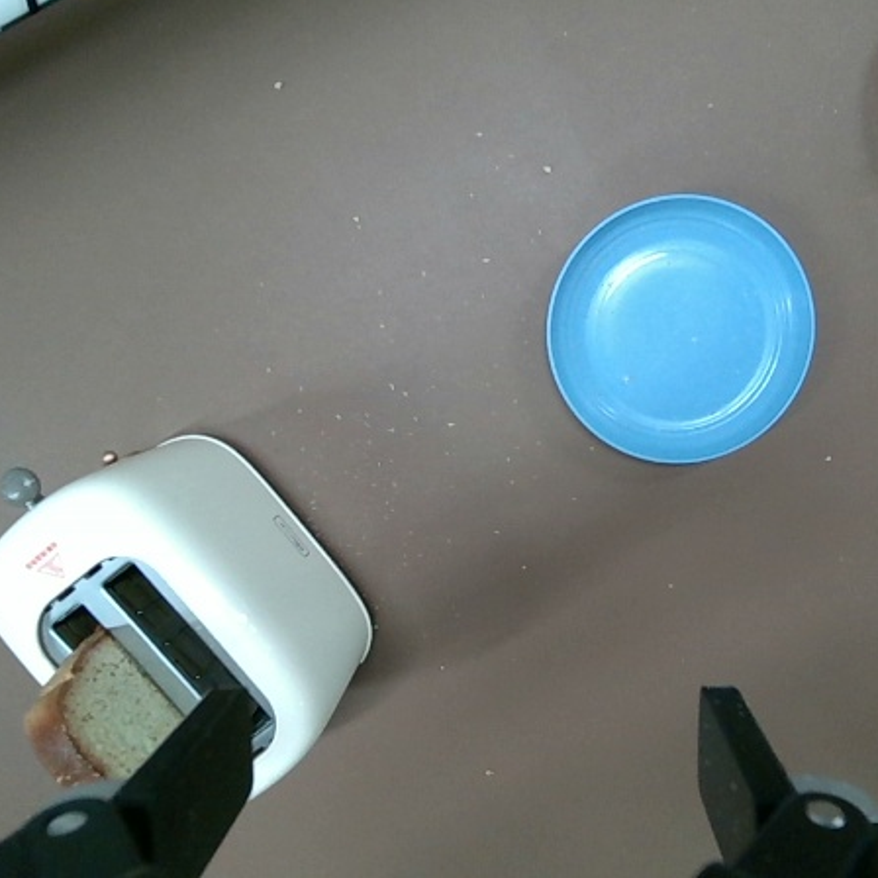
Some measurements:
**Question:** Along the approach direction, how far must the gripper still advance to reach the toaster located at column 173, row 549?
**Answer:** 28.0 cm

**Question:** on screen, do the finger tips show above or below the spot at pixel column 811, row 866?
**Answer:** above

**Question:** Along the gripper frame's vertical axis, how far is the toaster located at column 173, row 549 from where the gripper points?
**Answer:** down: 4.1 cm

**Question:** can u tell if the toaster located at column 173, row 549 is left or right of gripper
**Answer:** left

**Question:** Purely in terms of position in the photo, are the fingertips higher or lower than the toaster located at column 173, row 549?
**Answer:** lower

